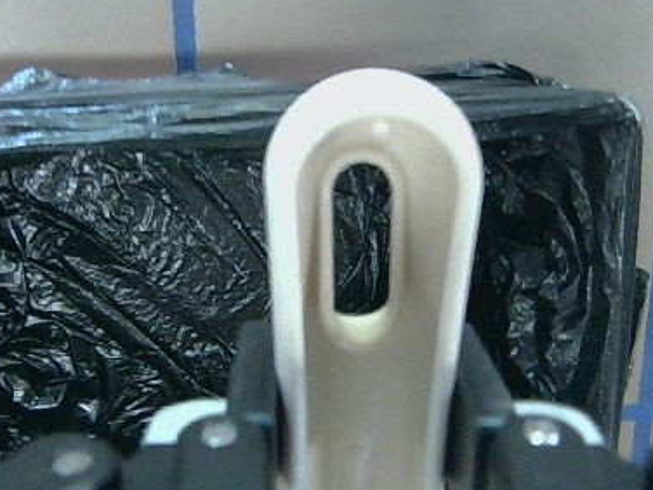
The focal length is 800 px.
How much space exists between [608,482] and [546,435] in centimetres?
1.0

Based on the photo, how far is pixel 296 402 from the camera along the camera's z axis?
0.135 m

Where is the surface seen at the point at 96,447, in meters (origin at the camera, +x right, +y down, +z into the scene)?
(-0.030, 0.026, 0.105)

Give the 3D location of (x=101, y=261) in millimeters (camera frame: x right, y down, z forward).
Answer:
(-102, 7, 364)

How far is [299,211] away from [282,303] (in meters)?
0.016

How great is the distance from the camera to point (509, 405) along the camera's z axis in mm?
125

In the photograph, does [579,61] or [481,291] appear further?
[579,61]

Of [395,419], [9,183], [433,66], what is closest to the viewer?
[395,419]

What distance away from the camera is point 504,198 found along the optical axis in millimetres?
347

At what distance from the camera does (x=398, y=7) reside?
39.9cm

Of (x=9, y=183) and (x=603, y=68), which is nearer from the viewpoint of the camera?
(x=9, y=183)

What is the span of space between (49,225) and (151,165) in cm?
5.4

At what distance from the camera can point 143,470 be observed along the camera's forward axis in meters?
0.111

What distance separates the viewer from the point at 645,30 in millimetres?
414

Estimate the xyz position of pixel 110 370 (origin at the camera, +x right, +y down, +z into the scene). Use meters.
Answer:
(-0.102, 0.059, 0.380)

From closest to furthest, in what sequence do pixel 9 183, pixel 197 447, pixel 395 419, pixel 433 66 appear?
pixel 197 447
pixel 395 419
pixel 9 183
pixel 433 66

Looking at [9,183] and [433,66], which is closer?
[9,183]

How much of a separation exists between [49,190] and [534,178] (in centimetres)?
21.1

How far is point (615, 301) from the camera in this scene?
0.360m

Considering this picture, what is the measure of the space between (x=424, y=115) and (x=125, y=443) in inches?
12.40

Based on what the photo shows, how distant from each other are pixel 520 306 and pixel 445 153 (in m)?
0.247

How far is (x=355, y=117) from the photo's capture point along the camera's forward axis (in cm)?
12.4

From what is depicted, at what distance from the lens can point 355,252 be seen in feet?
1.211
